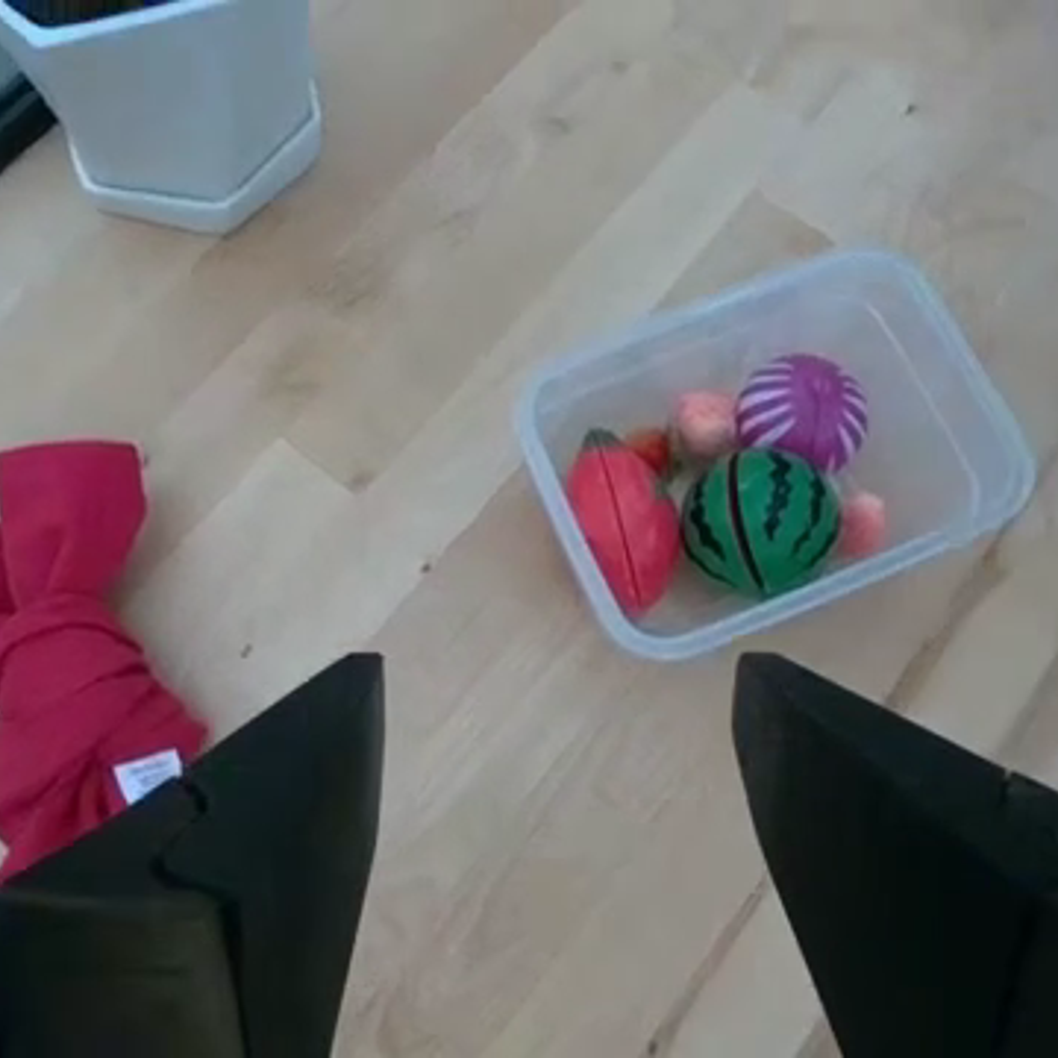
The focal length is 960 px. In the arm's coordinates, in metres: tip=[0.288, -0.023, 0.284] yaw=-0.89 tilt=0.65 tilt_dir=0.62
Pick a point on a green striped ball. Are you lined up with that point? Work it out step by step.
Green striped ball: at (759, 521)
Going straight down, the gripper lands at: (472, 795)
Gap right in the image ≈ 0.107 m
Gap up in the image ≈ 0.100 m
Image right, in the arm's axes = (cos(yaw), sin(yaw)) = (cos(-0.89), sin(-0.89)) = (0.629, -0.777)
Image up, in the arm's axes = (-sin(yaw), cos(yaw)) = (0.777, 0.629)
Move = gap right × image right + gap up × image up = 0.107 × (0.629, -0.777) + 0.100 × (0.777, 0.629) = (0.145, -0.020) m
Goal = tip + move = (0.288, -0.023) + (0.145, -0.020) = (0.433, -0.043) m
Distance to move = √(0.145² + (-0.020)²) = 0.146 m
Lined up (within 0.02 m)? 0.146 ≥ 0.02, so no
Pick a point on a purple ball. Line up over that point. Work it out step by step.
Purple ball: at (800, 409)
Going straight down, the gripper lands at: (472, 795)
Gap right in the image ≈ 0.134 m
Gap up in the image ≈ 0.155 m
Image right, in the arm's axes = (cos(yaw), sin(yaw)) = (cos(-0.89), sin(-0.89)) = (0.629, -0.777)
Image up, in the arm's axes = (-sin(yaw), cos(yaw)) = (0.777, 0.629)
Move = gap right × image right + gap up × image up = 0.134 × (0.629, -0.777) + 0.155 × (0.777, 0.629) = (0.205, -0.007) m
Goal = tip + move = (0.288, -0.023) + (0.205, -0.007) = (0.493, -0.030) m
Distance to move = √(0.205² + (-0.007)²) = 0.205 m
Lined up before moving (within 0.02 m)? 0.205 ≥ 0.02, so no
